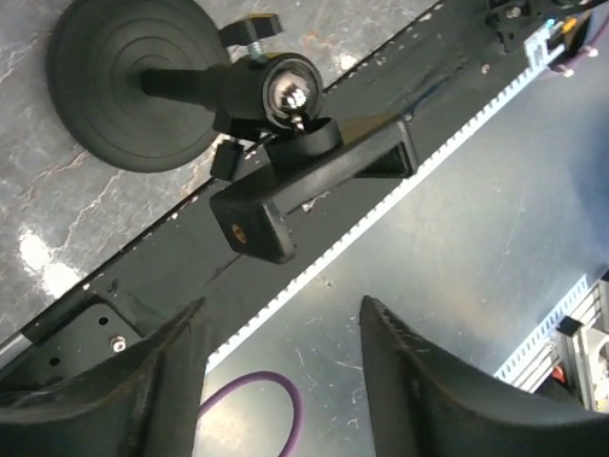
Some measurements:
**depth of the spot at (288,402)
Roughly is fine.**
approximately 45 centimeters

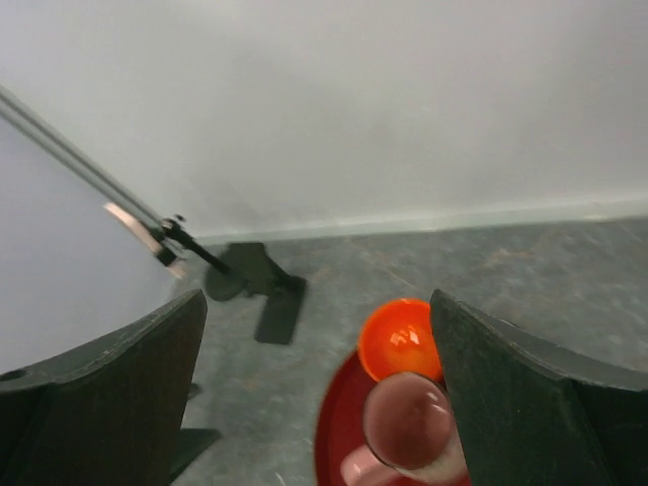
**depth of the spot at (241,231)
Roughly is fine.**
approximately 82 centimeters

